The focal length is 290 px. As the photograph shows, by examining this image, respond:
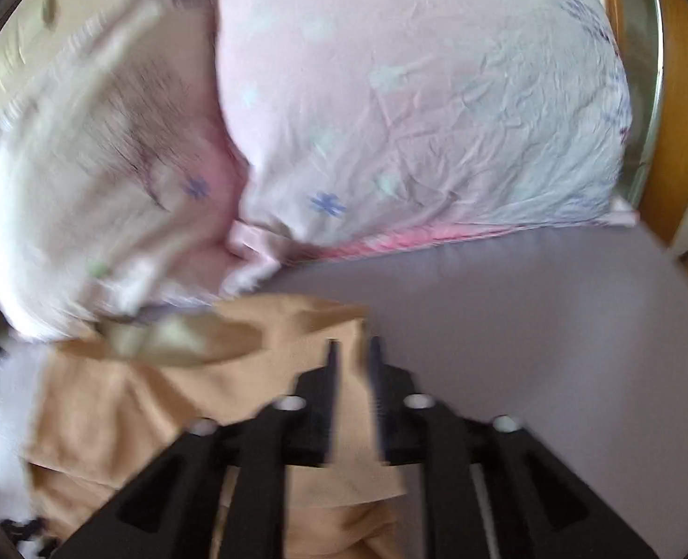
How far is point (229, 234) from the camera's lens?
263 mm

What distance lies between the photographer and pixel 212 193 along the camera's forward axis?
241mm

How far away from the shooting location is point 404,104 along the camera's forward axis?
0.18 meters

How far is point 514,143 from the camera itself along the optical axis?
0.19 meters

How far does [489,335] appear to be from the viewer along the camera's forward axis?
0.21 m

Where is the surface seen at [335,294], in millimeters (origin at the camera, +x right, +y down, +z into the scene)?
(-8, 14, 264)

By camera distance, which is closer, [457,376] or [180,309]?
[457,376]

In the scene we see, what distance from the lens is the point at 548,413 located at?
0.509 ft

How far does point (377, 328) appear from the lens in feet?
0.78

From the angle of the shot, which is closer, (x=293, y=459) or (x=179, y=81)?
(x=293, y=459)

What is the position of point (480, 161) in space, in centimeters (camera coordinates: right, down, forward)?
(11.2, -9.8, 20.5)

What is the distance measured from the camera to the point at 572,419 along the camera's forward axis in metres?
0.14

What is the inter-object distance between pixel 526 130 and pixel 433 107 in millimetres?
86

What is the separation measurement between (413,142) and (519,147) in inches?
3.75

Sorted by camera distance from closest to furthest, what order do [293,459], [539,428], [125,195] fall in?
[293,459], [539,428], [125,195]

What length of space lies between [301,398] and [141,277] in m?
0.26

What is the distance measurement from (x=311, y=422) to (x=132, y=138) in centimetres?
26.9

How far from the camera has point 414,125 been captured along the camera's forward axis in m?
0.19

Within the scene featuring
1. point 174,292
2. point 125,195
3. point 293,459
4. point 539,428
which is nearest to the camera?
point 293,459

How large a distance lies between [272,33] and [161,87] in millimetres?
108

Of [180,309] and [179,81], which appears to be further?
[180,309]

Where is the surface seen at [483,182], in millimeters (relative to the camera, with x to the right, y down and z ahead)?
(119, -84, 219)

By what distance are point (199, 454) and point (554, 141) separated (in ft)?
1.01
